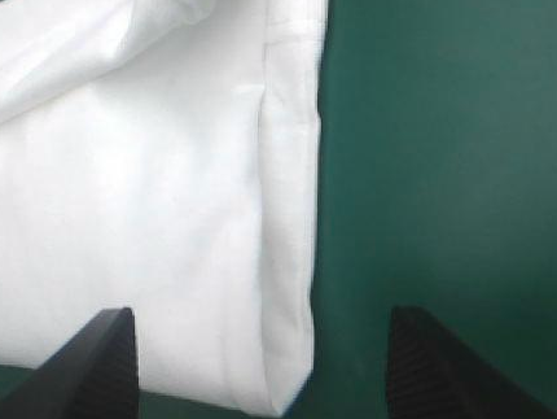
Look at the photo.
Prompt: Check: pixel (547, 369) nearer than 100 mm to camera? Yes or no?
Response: no

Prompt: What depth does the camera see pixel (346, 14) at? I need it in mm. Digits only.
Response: 212

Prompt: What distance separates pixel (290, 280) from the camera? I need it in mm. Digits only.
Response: 209

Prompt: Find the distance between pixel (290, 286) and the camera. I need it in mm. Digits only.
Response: 209

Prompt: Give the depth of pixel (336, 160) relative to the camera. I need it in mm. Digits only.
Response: 211

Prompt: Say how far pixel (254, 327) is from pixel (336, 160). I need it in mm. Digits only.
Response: 60

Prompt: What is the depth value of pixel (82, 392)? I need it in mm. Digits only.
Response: 90

